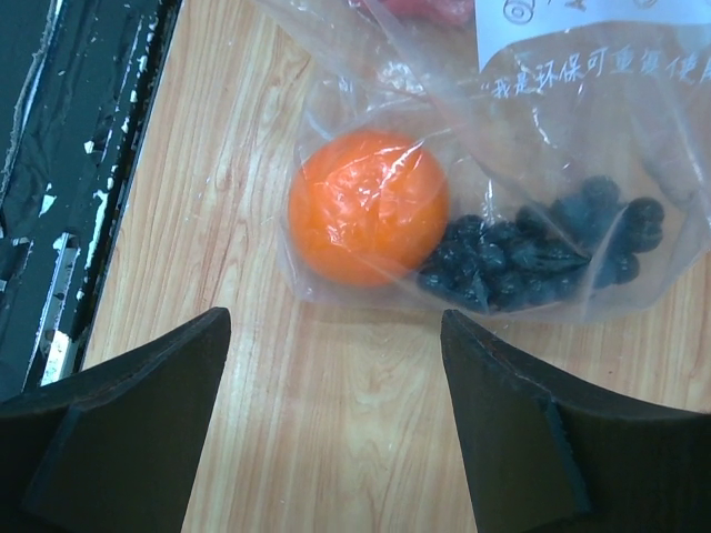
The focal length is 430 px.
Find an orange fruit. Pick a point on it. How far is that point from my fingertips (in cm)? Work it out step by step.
Where the fingertips would meet: pixel (333, 320), depth ≈ 14.9 cm
Orange fruit: pixel (369, 199), depth ≈ 20.1 cm
Forward = object depth - fingertip depth = 20.1 - 14.9 = 5.2 cm
Right of the fingertips ≈ 1.4 cm
Down from the fingertips ≈ -4.9 cm
Straight-line distance = √(forward² + right² + down²) = √(5.2² + 1.4² + (-4.9)²) = 7.3 cm
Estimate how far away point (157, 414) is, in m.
0.09
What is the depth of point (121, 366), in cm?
9.2
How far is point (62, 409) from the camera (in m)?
0.07
